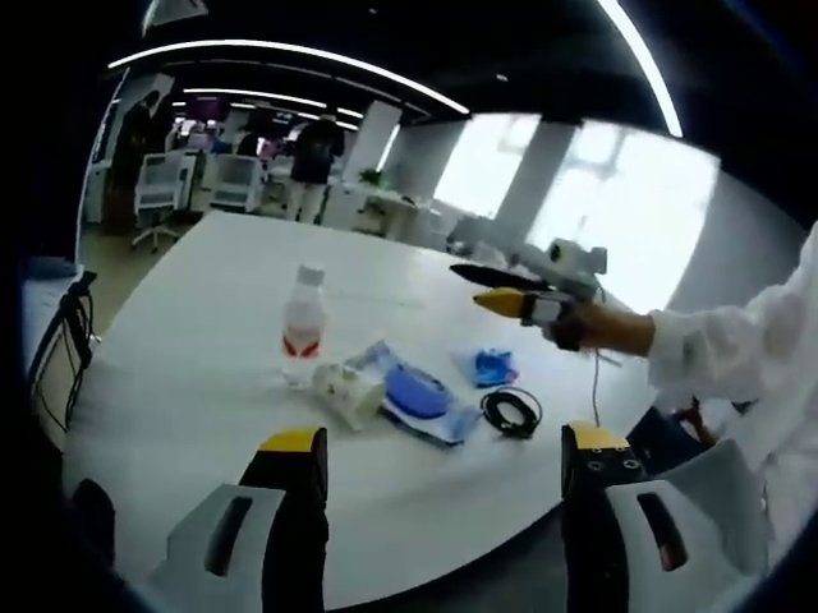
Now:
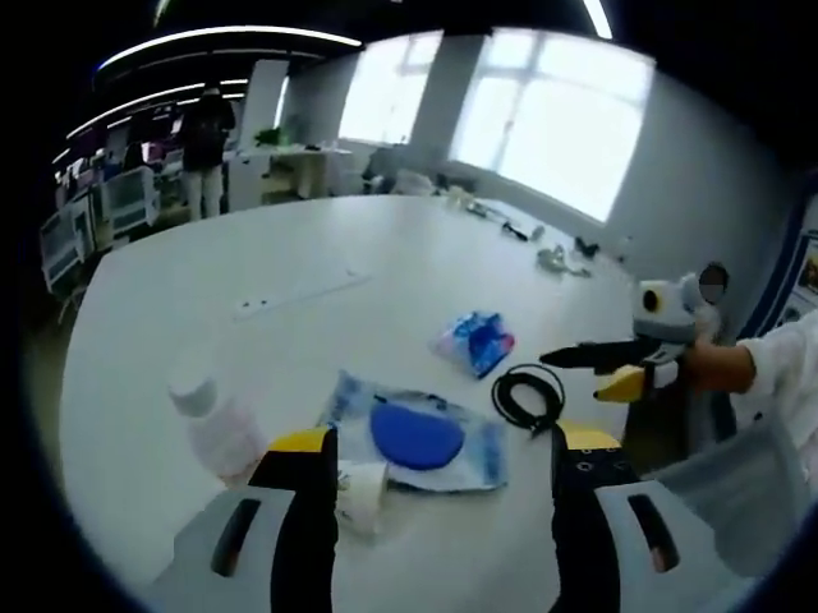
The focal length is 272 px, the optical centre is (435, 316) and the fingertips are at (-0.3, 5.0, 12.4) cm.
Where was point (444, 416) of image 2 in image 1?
[438, 394]
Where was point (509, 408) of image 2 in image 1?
[491, 411]
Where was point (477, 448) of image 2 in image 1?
[452, 419]
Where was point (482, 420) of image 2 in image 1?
[465, 407]
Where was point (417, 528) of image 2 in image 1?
[386, 442]
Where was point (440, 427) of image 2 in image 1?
[432, 398]
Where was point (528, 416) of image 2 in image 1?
[504, 421]
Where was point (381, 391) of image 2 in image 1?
[402, 363]
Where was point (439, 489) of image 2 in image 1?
[414, 427]
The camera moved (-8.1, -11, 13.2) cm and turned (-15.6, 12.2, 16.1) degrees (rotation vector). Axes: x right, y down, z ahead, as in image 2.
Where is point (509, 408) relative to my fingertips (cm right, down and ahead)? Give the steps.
Match in image 1: (491, 411)
Lens distortion: small
Without the rotation = (491, 411) rotated by (15.6, -12.2, -16.1) degrees = (444, 323)
Parallax in y = 323 - 408 = -85 px
Pixels from centre = 323 - 316 = 7 px
Depth = (focal length · move down - pixels from centre · move ahead) / parallax = (272 · (-11) - 7 · 13.2) / (-85) = (-2992 - 92.4) / (-85) = -3084.4 / (-85) = 36.3 cm
Right of the camera ≈ 10.5 cm
Down from the camera ≈ 13.1 cm
Offset = (right, down, depth) - fingertips = (10.5, 13.1, 36.3) - (-0.3, 5.0, 12.4) = (10.8, 8.1, 23.9) cm
Between the fingers? no
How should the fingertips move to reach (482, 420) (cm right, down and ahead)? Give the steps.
Match in image 1: (465, 407)
Lens distortion: small
Without the rotation = (465, 407) rotated by (15.6, -12.2, -16.1) degrees = (420, 327)
Parallax in y = 327 - 420 = -93 px
Pixels from centre = 327 - 316 = 11 px
Depth = (focal length · move down - pixels from centre · move ahead) / parallax = (272 · (-11) - 11 · 13.2) / (-93) = (-2992 - 145.2) / (-93) = -3137.2 / (-93) = 33.7 cm
Right of the camera ≈ 6.2 cm
Down from the camera ≈ 13.9 cm
Offset = (right, down, depth) - fingertips = (6.2, 13.9, 33.7) - (-0.3, 5.0, 12.4) = (6.5, 8.9, 21.3) cm
Between the fingers? no
